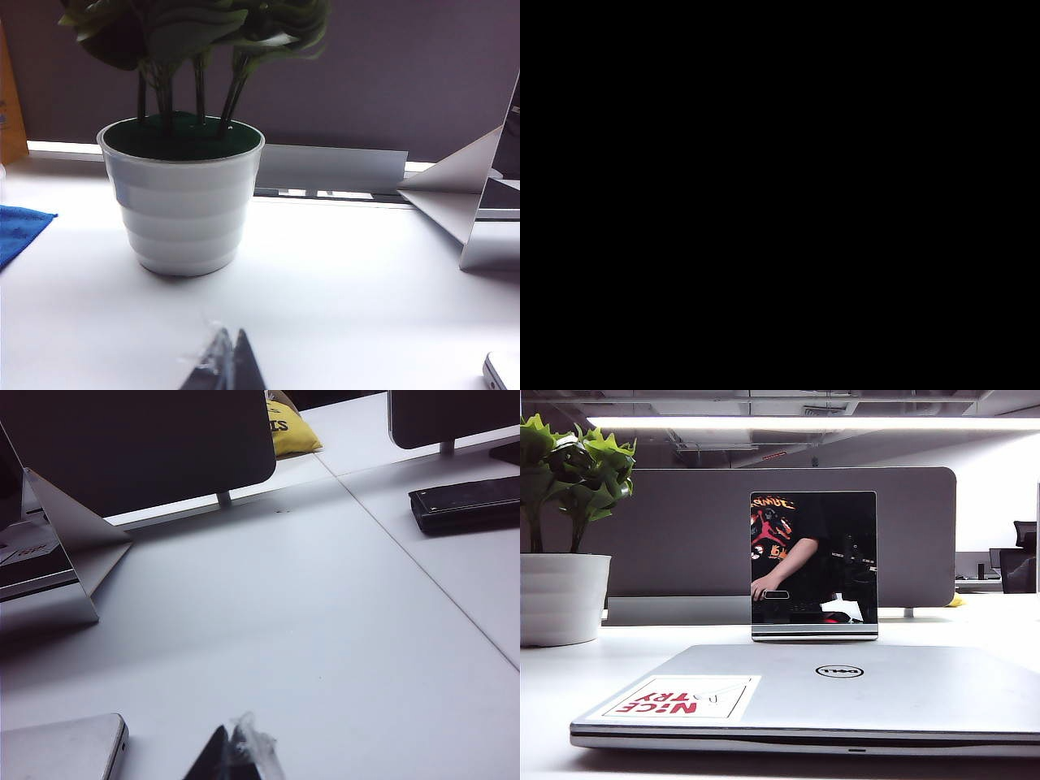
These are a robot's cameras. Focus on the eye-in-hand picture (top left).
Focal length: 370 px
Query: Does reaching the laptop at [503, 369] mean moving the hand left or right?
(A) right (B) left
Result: A
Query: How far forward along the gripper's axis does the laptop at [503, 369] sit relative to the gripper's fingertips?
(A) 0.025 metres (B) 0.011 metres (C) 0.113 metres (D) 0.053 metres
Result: C
